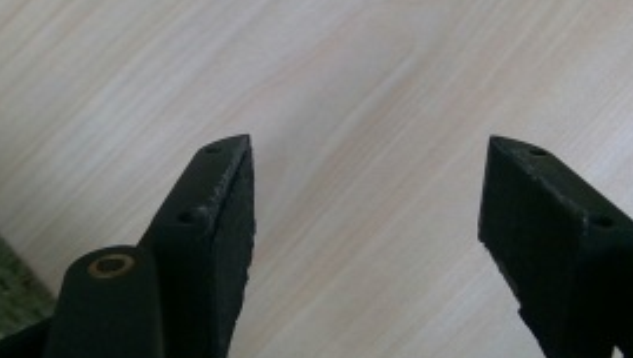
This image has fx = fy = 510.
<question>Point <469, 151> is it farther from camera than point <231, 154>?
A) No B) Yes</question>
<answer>B</answer>
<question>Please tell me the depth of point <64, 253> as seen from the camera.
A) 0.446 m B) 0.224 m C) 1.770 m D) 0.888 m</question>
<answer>B</answer>
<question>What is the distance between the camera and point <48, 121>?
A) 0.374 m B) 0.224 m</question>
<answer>B</answer>
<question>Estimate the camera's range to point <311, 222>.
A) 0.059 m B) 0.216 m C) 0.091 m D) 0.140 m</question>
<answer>B</answer>
